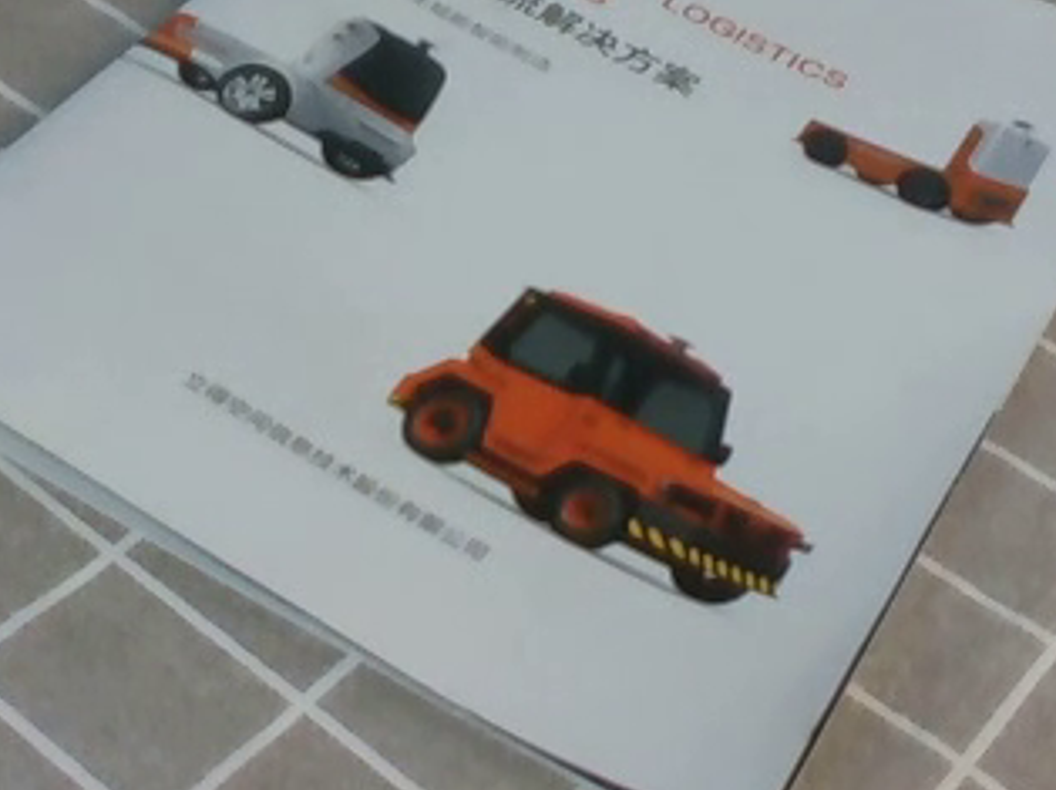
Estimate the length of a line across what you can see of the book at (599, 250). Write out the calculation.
True span ≈ 21.2 cm
Opposite edges: (176, 16), (967, 455)
Apparent span = √((967 - 176)² + (455 - 16)²) = 905 px
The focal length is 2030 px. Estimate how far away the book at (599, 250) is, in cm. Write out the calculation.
Distance from the camera = focal length · true span / apparent span = 2030 · 21.2 / 905 = 47.6 cm
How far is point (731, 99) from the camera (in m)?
0.509
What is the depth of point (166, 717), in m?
0.368
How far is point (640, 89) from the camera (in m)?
0.506
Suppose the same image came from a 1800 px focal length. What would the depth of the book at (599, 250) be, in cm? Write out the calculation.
Distance from the camera = focal length · true span / apparent span = 1800 · 21.2 / 905 = 42.2 cm
